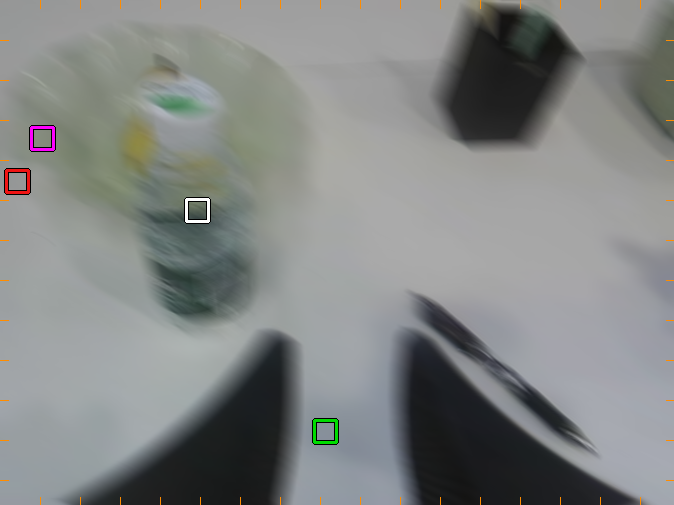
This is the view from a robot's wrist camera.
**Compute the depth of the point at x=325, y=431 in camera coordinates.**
From the look of it, the point at x=325, y=431 is 32.0 cm from the camera.

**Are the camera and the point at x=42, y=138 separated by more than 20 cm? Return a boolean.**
True

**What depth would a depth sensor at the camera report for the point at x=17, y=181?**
The point at x=17, y=181 sits 41.2 cm from the camera.

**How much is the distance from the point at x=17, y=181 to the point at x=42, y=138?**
The real-world distance between the point at x=17, y=181 and the point at x=42, y=138 is approximately 5.1 cm.

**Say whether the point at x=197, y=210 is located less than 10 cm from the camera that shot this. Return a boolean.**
False

